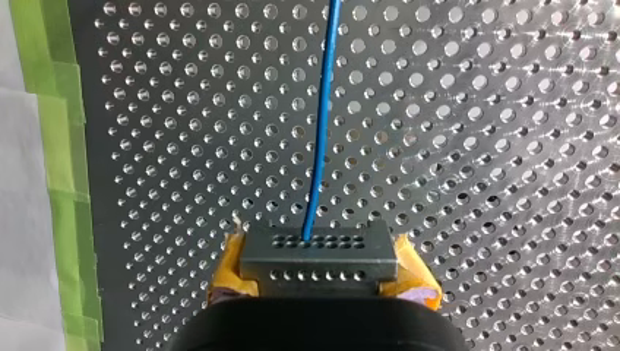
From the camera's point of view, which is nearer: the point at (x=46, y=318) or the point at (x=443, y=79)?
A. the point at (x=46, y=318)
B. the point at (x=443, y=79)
B.
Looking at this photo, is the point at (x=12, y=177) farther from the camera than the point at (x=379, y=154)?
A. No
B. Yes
B.
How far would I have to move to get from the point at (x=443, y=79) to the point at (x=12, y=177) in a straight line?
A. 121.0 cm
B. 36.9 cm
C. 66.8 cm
B.
